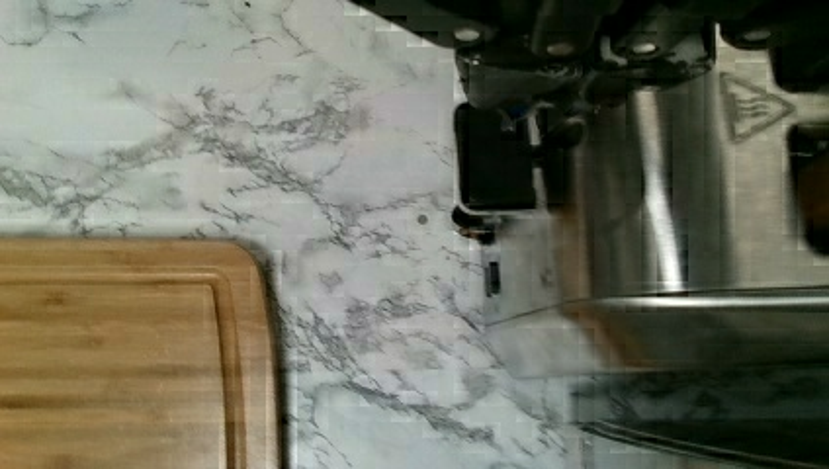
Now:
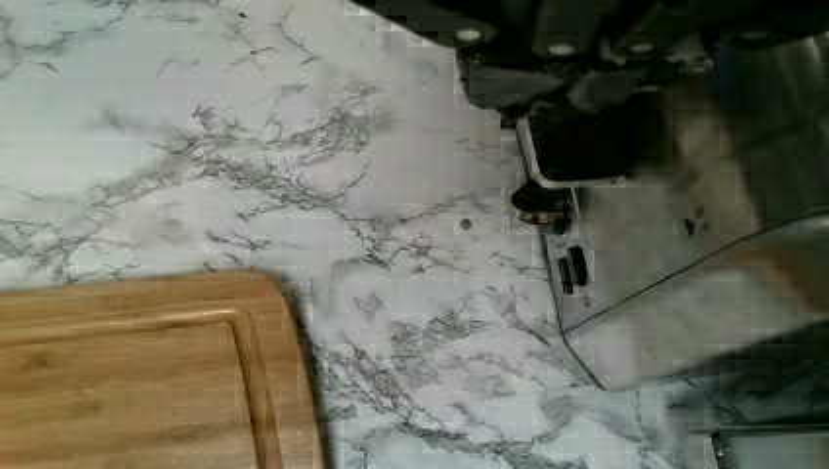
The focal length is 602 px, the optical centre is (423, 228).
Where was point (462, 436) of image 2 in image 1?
[394, 397]
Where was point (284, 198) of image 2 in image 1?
[268, 179]
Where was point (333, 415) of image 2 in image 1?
[291, 367]
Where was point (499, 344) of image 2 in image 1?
[436, 326]
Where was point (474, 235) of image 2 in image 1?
[428, 229]
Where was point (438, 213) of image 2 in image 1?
[400, 207]
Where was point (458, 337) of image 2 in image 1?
[402, 316]
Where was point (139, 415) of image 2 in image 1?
[132, 351]
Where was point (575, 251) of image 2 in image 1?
[493, 265]
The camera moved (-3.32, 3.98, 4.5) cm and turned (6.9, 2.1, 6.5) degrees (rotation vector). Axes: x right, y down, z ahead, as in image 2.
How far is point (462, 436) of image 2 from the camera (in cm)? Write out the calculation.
Same point in image 1: (394, 397)
Lens distortion: small
With the camera's turn undone = (394, 397) rotated by (-6.9, -2.1, -6.5) degrees = (395, 482)
Shift in x = 395 − 462 = -67 px
Pixels from centre = 395 − 423 = -28 px
Depth = (focal length × move right − pixels from centre × move ahead) / shift = (602 × (-3.32) − (-28) × 4.5) / (-67) = (-1998.64 − (-126)) / (-67) = -1872.64 / (-67) = 27.9 cm
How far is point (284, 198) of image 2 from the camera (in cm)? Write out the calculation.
Same point in image 1: (268, 179)
Lens distortion: small
With the camera's turn undone = (268, 179) rotated by (-6.9, -2.1, -6.5) degrees = (244, 271)
Shift in y = 271 − 198 = 73 px
Pixels from centre = 271 − 228 = 43 px
Depth = (focal length × move down − pixels from centre × move ahead) / shift = (602 × 3.98 − 43 × 4.5) / 73 = (2395.96 − 193.5) / 73 = 2202.46 / 73 = 30.2 cm
